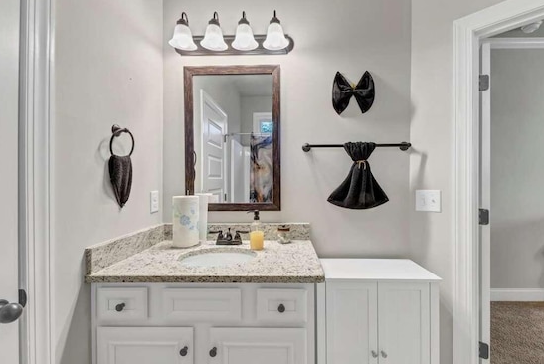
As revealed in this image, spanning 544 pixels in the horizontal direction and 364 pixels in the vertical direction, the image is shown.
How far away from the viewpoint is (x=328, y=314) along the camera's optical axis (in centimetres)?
111

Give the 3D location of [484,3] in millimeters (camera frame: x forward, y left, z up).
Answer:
(1300, -1110, 927)

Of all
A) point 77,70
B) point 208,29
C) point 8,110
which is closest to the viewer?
point 8,110

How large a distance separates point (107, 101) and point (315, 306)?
1.27m

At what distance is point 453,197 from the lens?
1.36m

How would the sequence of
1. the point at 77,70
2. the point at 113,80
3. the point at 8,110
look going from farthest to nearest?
the point at 113,80 → the point at 77,70 → the point at 8,110

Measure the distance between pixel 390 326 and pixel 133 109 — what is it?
1.63 metres

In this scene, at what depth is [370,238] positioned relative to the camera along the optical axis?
1584 millimetres

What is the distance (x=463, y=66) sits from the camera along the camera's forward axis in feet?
4.36

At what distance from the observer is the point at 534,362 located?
161 centimetres

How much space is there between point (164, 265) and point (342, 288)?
31.5 inches

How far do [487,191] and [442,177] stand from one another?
0.75 feet

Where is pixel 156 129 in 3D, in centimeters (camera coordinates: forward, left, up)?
(162, 70, 32)

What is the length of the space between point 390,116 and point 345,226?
742 mm

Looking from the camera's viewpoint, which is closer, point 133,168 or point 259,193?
point 133,168

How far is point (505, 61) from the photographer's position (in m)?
2.43

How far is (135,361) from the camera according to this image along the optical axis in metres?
1.04

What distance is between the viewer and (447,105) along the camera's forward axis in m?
1.40

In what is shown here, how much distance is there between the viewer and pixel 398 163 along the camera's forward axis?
1.58m

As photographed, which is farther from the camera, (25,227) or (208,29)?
(208,29)

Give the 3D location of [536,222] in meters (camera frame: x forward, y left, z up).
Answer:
(2.39, -2.61, -0.40)

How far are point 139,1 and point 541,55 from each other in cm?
347

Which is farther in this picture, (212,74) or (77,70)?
(212,74)
